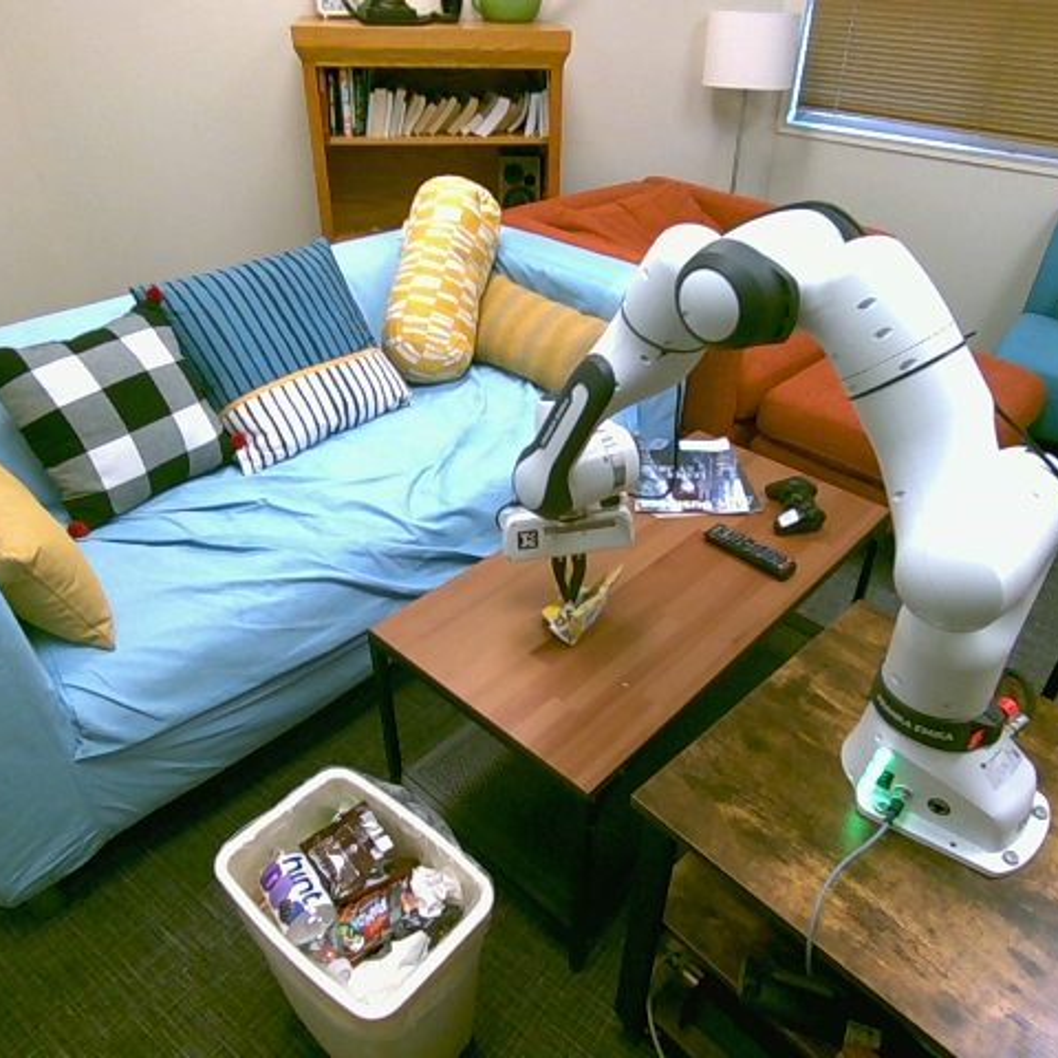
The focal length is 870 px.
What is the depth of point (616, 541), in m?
1.324
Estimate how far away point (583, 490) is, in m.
1.119
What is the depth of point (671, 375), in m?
1.000
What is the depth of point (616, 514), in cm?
129.8
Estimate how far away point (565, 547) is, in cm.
131.5
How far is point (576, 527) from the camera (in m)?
1.306
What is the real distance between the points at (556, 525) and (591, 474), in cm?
19.1
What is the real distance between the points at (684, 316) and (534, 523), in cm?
44.7
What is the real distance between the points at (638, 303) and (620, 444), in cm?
23.4
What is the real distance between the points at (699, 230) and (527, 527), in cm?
52.4
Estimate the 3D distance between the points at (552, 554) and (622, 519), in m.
0.118
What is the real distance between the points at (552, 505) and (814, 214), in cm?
45.6
